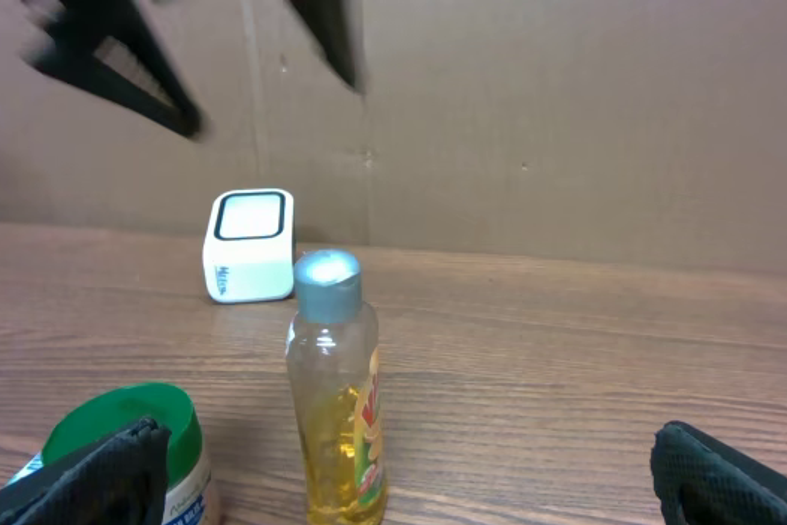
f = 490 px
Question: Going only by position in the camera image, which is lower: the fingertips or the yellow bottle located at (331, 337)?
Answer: the fingertips

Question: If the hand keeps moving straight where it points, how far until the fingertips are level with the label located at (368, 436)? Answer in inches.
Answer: 4.6 inches

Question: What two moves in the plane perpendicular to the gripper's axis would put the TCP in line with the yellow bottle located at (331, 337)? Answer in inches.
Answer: left: 1.7 inches and down: 2.0 inches

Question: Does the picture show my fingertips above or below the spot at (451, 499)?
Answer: above

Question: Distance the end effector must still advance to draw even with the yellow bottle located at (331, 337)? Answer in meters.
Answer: 0.119 meters

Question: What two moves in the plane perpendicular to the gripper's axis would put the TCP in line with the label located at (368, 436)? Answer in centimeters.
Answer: left: 2.8 centimeters and down: 11.0 centimeters

